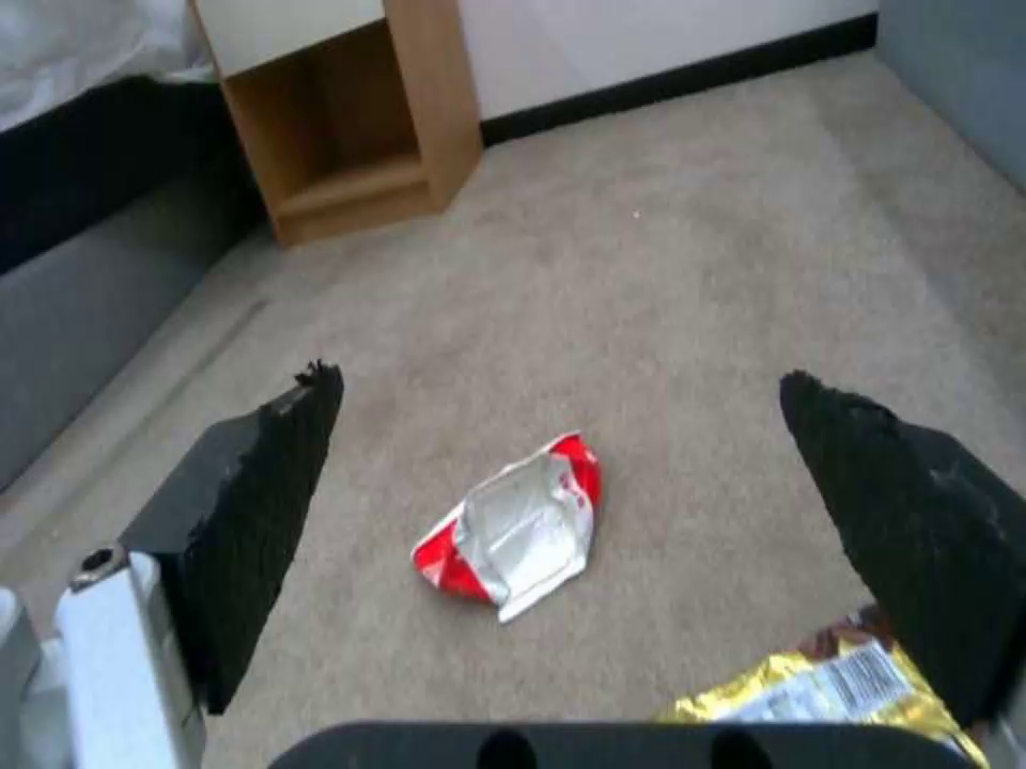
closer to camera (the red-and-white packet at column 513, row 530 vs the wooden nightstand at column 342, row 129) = red-and-white packet
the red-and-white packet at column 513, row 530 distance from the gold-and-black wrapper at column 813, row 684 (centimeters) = 20
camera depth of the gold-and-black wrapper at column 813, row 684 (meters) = 0.28
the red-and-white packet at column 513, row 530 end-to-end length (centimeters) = 14
